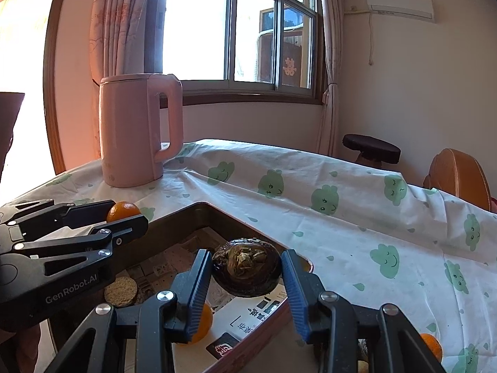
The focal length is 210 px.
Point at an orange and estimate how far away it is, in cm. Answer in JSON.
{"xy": [121, 210], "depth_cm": 15.7}
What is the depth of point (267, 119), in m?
1.590
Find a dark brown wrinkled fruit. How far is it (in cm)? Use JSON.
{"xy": [245, 267], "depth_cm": 10.8}
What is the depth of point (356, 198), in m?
0.295
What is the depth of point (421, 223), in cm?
24.0
